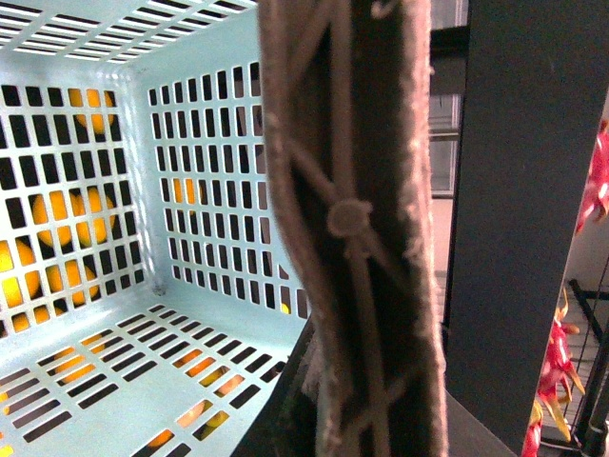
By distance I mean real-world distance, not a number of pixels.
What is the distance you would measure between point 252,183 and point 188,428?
175 mm

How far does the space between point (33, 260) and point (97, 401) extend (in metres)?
0.116

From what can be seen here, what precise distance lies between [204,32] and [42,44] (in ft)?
0.338

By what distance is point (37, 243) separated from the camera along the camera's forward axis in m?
0.278

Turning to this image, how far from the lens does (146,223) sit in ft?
1.148

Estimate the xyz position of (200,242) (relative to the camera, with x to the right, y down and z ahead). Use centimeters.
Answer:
(-9.2, 0.8, 33.8)

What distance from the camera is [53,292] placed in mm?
297

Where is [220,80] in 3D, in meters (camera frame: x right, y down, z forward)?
(-0.063, -0.114, 0.282)

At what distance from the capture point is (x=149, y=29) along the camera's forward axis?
0.234 meters

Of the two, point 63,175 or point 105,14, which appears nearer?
point 105,14

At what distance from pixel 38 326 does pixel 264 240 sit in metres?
0.184

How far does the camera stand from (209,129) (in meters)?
0.302

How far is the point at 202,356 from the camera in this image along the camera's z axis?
0.292 meters

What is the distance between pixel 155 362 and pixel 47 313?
0.312 ft

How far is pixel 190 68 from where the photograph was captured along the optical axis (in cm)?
28.9

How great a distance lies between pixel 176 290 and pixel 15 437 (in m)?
0.159

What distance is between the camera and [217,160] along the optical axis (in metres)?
0.281

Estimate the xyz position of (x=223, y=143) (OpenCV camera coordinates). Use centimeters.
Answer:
(-6.3, -7.0, 29.6)

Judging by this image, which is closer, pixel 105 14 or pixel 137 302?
pixel 105 14

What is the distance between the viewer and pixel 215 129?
0.296 metres
